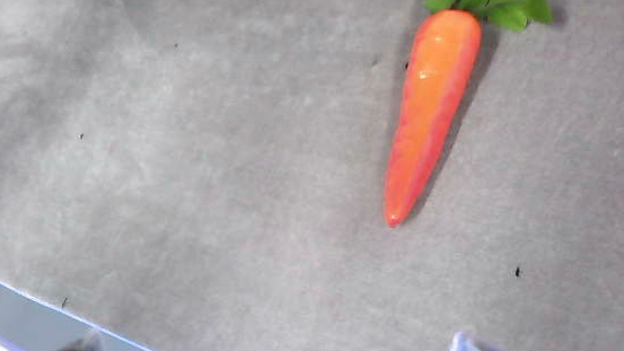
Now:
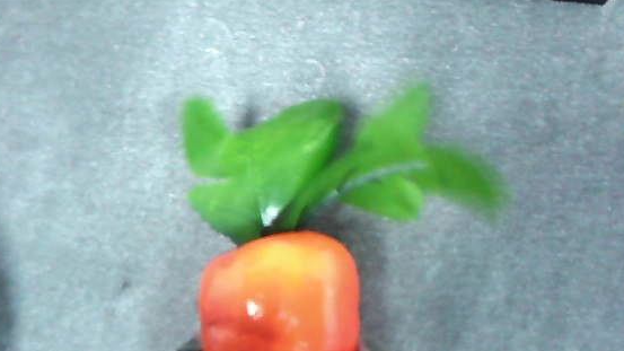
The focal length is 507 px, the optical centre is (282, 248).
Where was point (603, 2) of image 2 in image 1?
out of view
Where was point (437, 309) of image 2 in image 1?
[513, 57]
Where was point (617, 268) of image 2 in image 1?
[601, 33]
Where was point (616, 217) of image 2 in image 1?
[603, 13]
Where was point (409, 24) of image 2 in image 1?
out of view
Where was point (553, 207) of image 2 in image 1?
[573, 12]
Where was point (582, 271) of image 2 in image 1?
[583, 36]
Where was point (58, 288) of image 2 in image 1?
[346, 66]
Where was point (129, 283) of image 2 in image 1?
[376, 62]
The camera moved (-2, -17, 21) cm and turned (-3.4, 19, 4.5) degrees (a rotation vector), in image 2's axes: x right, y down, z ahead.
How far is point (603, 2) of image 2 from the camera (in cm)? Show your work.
Match in image 1: out of view, so can't triangulate
Depth ≈ 15.7 cm
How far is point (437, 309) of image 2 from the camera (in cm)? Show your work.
Match in image 1: (513, 57)
Lens distortion: small
Corrected for the turn = (513, 57) rotated by (3.4, -19, -4.5) degrees = (319, 29)
Parallax in y = 29 - 309 = -280 px
Pixels from centre = 29 - 248 = -219 px
Depth = (focal length · move down - pixels from centre · move ahead) / parallax = (507 · (-17) - (-219) · 21) / (-280) = (-8619 - (-4599)) / (-280) = -4020 / (-280) = 14.4 cm
